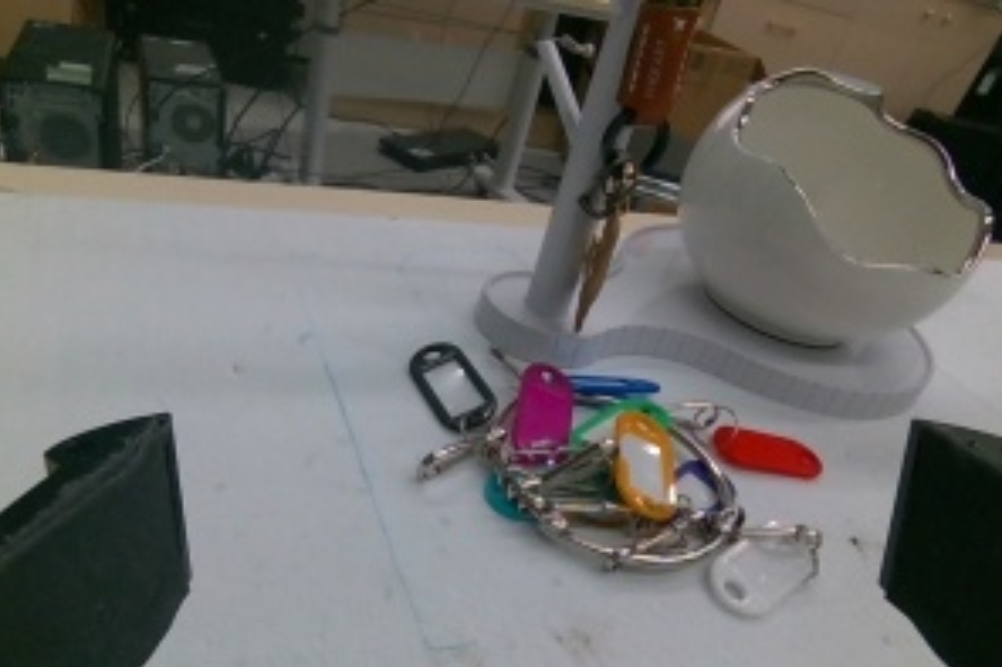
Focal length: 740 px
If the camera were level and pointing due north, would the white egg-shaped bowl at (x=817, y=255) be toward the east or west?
east
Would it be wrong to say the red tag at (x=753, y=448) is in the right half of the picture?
no
